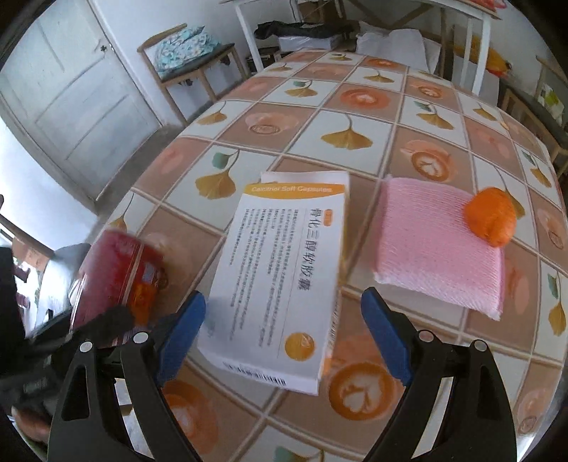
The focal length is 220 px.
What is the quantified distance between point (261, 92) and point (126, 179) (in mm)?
1364

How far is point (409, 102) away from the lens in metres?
0.22

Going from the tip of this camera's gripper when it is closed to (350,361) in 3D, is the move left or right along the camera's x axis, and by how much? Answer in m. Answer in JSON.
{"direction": "right", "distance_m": 0.040}

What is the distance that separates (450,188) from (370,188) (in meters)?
0.07

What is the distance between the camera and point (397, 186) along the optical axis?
0.436 ft

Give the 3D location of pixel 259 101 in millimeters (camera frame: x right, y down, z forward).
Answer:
(-33, -196, 276)

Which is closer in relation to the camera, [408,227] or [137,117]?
[408,227]

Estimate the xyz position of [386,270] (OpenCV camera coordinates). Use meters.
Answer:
(0.056, 0.019, 0.108)

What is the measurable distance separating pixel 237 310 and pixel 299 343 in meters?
0.04

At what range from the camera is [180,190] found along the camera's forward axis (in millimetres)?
212

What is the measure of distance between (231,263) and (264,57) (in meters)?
1.75

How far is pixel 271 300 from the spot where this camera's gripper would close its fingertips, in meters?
0.02

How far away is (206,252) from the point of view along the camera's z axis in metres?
0.17

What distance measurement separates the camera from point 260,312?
4.18 inches

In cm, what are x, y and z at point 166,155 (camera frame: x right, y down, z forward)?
(-15.9, -11.0, 25.5)

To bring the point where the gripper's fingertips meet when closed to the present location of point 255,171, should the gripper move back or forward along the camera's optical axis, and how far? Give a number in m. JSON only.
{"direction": "forward", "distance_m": 0.075}

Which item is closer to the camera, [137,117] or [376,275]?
[376,275]

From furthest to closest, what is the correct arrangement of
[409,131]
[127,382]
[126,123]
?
[126,123], [409,131], [127,382]

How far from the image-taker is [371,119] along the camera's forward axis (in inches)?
8.37

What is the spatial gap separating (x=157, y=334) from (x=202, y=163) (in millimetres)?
201

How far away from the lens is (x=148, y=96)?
1.09 meters

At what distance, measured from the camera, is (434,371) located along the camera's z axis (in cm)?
4.8

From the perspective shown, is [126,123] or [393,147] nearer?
[393,147]

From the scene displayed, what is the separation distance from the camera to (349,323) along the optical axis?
12.3 cm

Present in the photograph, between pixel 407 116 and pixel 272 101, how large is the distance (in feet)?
0.60

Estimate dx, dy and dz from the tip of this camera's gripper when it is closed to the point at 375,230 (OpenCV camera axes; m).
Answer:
(0.068, -0.040, 0.021)

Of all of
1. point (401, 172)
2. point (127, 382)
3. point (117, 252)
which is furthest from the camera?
point (401, 172)
